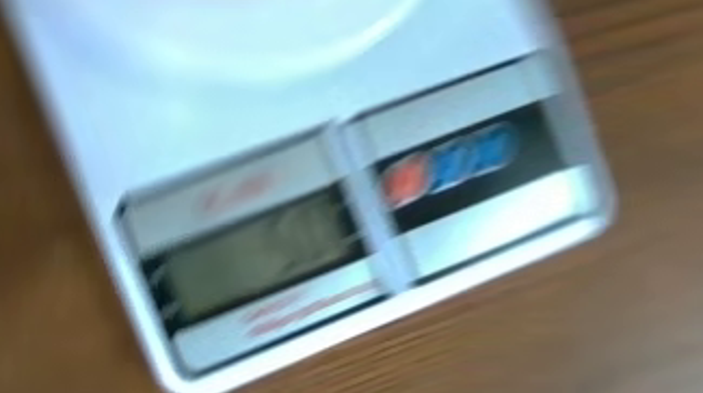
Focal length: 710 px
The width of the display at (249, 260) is 2.2cm.
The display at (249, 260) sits 20.8cm from the camera.
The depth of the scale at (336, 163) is 21.4cm.
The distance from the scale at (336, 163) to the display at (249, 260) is 4.0cm.
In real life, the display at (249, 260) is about 5.6cm long.
